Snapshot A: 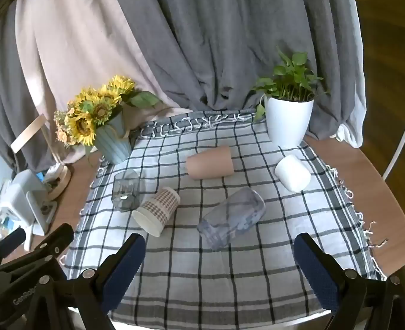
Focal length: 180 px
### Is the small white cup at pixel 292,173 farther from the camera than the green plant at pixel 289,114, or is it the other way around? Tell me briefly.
the green plant

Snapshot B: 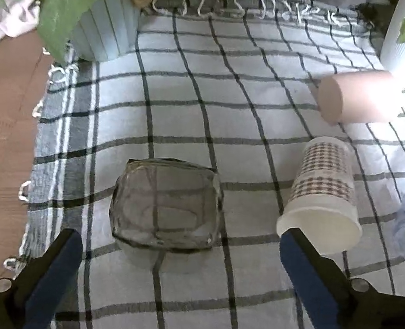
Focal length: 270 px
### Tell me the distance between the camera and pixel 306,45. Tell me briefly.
Close to 15.6 inches.

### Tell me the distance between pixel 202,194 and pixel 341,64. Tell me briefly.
15.1 inches or so.

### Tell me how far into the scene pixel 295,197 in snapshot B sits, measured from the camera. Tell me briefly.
7.9 inches or so.

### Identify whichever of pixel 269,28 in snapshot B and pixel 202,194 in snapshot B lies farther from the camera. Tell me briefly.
Looks like pixel 269,28 in snapshot B.

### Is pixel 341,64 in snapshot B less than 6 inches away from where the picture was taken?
No

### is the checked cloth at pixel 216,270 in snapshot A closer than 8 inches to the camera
No

